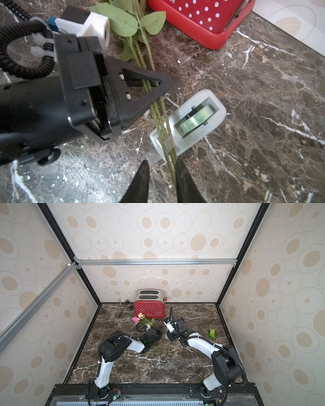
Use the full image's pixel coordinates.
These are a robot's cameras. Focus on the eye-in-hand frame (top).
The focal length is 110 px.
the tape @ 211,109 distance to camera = 0.164 meters
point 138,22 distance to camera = 0.163 meters
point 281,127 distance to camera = 0.214 meters
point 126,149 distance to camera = 0.188 meters
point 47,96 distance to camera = 0.082 meters
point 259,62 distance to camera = 0.252 meters
